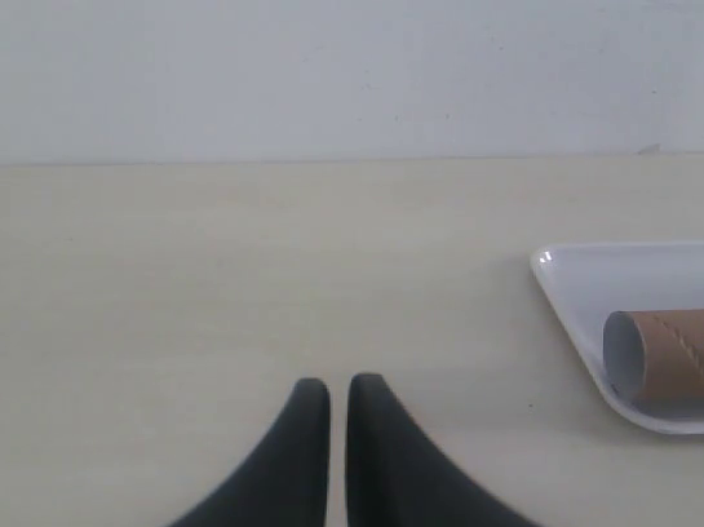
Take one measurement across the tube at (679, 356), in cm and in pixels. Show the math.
Actual size ≈ 4.9 cm
Edges: (678, 311), (680, 400)
Apparent size = √((680 − 678)² + (400 − 311)²) = 89 px
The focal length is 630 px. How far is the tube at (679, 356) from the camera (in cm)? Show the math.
Depth = focal length × actual size / apparent size = 630 × 4.9 / 89 = 34.7 cm
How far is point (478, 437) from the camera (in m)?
0.354
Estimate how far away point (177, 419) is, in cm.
36.8
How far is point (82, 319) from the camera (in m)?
0.449
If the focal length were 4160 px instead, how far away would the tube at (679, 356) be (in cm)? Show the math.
Depth = focal length × actual size / apparent size = 4160 × 4.9 / 89 = 229.0 cm
